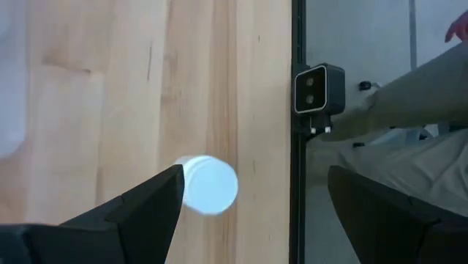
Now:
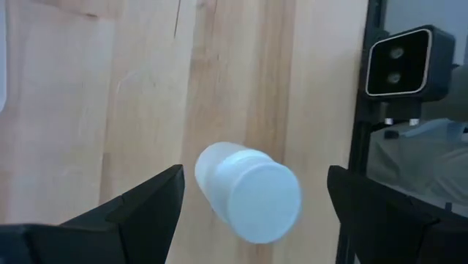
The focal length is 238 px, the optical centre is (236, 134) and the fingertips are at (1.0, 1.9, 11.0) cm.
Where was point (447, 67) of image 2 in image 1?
[341, 90]
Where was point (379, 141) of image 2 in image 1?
[312, 148]
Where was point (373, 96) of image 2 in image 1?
[299, 113]
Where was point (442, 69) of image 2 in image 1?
[337, 92]
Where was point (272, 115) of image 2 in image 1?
[225, 132]
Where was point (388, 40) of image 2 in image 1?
[304, 73]
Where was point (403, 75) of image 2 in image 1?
[314, 97]
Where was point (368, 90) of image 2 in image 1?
[296, 109]
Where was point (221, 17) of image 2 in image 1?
[181, 65]
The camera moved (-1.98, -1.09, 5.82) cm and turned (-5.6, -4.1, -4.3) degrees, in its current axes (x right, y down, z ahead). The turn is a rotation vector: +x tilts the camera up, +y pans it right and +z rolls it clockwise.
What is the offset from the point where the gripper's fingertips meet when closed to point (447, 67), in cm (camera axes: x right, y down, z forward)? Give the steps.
Match in image 1: (341, 90)
Lens distortion: small
With the camera's turn undone = (341, 90) rotated by (5.6, 4.1, 4.3) degrees = (369, 73)
Disparity in x = 369 - 447 = -78 px
Pixels from centre = 369 - 236 = 133 px
Depth = (focal length * move right - pixels from centre * move ahead) / disparity = (238 * (-1.98) - 133 * 5.82) / (-78) = (-471.24 - 774.06) / (-78) = -1245.3 / (-78) = 16.0 cm
Right of the camera: about 14.5 cm
Down from the camera: about -4.6 cm
From the fingertips = (right, down, depth) - fingertips = (14.5, -4.6, 16.0) - (1.0, 1.9, 11.0) = (13.5, -6.5, 5.0) cm
Would closing now pinch that exact spot? no
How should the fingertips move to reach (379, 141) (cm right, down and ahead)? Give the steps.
Match in image 1: (312, 148)
Lens distortion: small
With the camera's turn undone = (312, 148) rotated by (5.6, 4.1, 4.3) degrees = (331, 131)
Disparity in x = 331 - 379 = -48 px
Pixels from centre = 331 - 236 = 95 px
Depth = (focal length * move right - pixels from centre * move ahead) / disparity = (238 * (-1.98) - 95 * 5.82) / (-48) = (-471.24 - 552.9) / (-48) = -1024.14 / (-48) = 21.3 cm
Right of the camera: about 13.0 cm
Down from the camera: about 0.7 cm
From the fingertips = (right, down, depth) - fingertips = (13.0, 0.7, 21.3) - (1.0, 1.9, 11.0) = (12.0, -1.2, 10.3) cm
Would closing now pinch that exact spot? no
